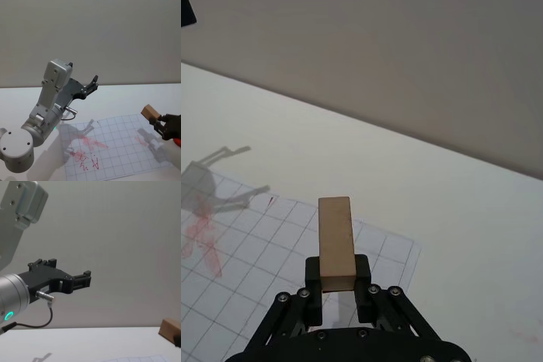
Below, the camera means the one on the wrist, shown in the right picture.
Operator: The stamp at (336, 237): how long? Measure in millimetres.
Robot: About 50mm
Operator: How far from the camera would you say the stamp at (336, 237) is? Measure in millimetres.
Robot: About 162mm
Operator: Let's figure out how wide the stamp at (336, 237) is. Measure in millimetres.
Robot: About 18mm
